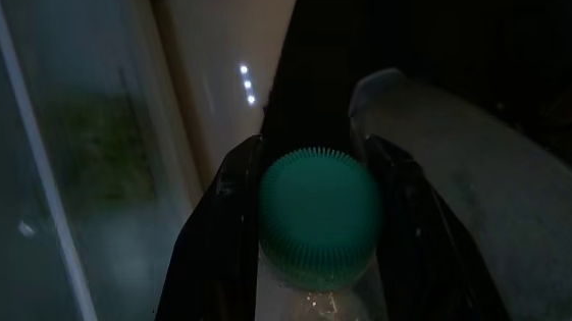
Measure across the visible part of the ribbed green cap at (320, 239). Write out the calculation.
Real size ≈ 3.1 cm
Edges: (320, 149), (320, 289)
Size in the image = 289 − 149 = 140 px
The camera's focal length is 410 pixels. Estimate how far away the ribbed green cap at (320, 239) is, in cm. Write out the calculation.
Depth = focal length × real size / size in the image = 410 × 3.1 / 140 = 9.1 cm
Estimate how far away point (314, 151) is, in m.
0.098
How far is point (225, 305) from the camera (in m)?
0.066
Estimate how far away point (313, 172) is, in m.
0.093
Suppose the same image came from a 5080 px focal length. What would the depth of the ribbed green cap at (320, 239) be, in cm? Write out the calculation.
Depth = focal length × real size / size in the image = 5080 × 3.1 / 140 = 112.5 cm
